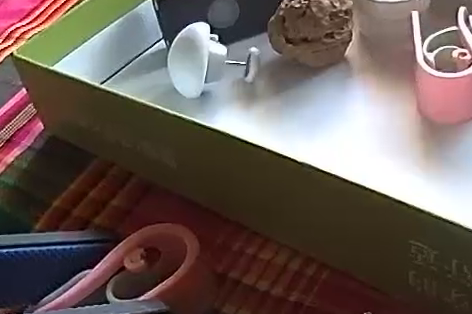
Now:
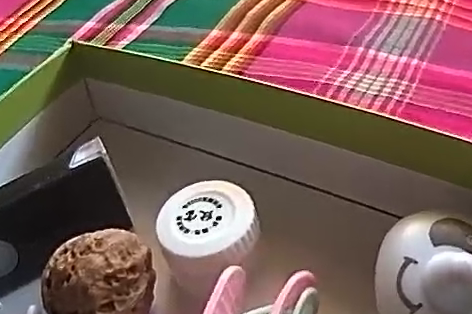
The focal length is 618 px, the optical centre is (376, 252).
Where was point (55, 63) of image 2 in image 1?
out of view
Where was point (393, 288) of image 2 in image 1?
out of view
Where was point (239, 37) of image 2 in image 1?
out of view
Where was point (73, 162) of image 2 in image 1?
out of view
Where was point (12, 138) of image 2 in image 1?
out of view
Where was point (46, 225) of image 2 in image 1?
out of view
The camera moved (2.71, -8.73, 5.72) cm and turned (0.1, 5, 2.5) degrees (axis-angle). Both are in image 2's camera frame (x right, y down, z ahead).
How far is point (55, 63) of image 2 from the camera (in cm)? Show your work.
Match in image 1: out of view, so can't triangulate
Depth by eye ≈ 18.0 cm
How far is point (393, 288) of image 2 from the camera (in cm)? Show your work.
Match in image 1: out of view, so can't triangulate
Depth by eye ≈ 13.5 cm
